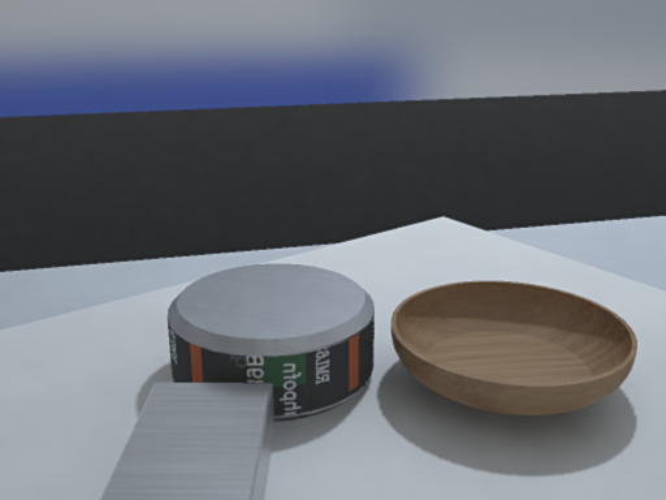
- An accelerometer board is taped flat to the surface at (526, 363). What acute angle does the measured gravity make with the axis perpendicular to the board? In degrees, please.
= 0
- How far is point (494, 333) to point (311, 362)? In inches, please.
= 4.1
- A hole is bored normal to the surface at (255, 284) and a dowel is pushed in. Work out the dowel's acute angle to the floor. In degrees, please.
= 90
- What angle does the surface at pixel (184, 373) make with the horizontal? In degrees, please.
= 90
